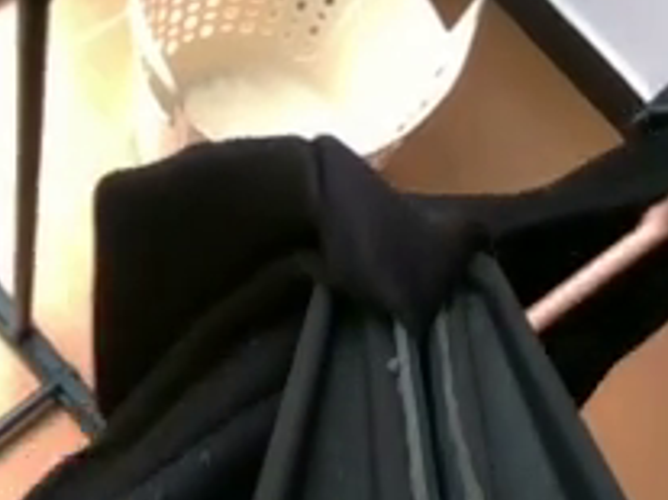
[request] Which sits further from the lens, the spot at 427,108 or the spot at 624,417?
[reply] Looks like the spot at 624,417.
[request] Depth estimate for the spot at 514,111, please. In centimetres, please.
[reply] Roughly 170 centimetres from the viewpoint.
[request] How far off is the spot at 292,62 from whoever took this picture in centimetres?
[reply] I'd estimate 155 centimetres.
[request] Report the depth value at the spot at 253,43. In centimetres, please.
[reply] It's roughly 153 centimetres from the lens.
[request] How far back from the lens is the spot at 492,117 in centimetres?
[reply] 168 centimetres or so.
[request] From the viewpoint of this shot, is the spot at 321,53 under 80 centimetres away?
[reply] No
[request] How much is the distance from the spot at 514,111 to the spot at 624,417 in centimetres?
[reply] Roughly 52 centimetres in a straight line.
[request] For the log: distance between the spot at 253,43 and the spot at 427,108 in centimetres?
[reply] That's roughly 37 centimetres.
